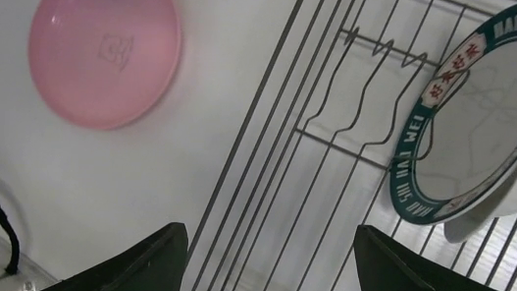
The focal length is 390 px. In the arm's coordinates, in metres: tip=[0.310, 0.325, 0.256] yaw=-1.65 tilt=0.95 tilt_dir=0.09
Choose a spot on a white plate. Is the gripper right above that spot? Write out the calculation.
White plate: at (492, 98)
Spot straight below the gripper: (326, 216)
Gap right in the picture ≈ 0.135 m
Gap up in the picture ≈ 0.090 m
Picture right, in the arm's axes = (cos(yaw), sin(yaw)) = (cos(-1.65), sin(-1.65)) = (-0.079, -0.997)
Picture up, in the arm's axes = (-sin(yaw), cos(yaw)) = (0.997, -0.079)
Move = gap right * picture right + gap up * picture up = 0.135 * (-0.079, -0.997) + 0.090 * (0.997, -0.079) = (0.079, -0.142) m
New position = tip + move = (0.310, 0.325) + (0.079, -0.142) = (0.389, 0.183) m
Length of the move = sqrt(0.079^2 + (-0.142)^2) = 0.162 m
Lined up (within 0.02 m)? 0.162 >= 0.02, so no
